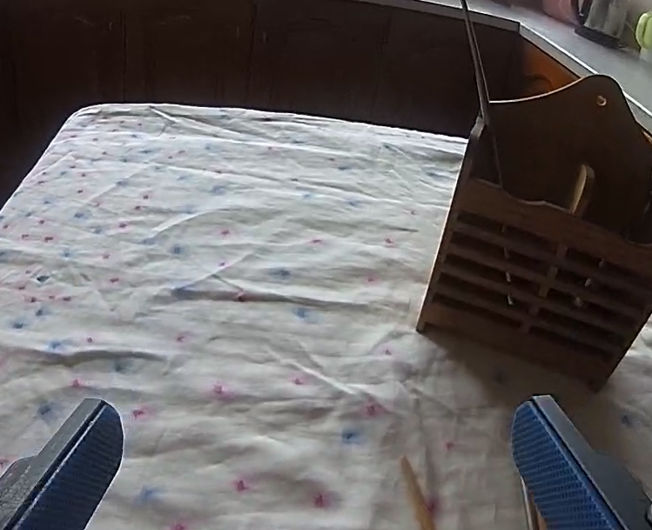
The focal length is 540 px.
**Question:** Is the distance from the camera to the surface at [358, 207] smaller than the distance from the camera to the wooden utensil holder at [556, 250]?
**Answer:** no

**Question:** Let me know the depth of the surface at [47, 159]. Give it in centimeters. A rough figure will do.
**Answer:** 47 centimeters

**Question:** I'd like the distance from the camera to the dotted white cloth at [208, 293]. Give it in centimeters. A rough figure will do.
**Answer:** 35 centimeters

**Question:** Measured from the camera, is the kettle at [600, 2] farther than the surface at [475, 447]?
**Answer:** yes

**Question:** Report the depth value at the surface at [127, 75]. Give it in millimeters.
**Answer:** 1358 millimeters

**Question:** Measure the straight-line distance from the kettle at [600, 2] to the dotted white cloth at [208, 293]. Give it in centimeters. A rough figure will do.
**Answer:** 152 centimeters

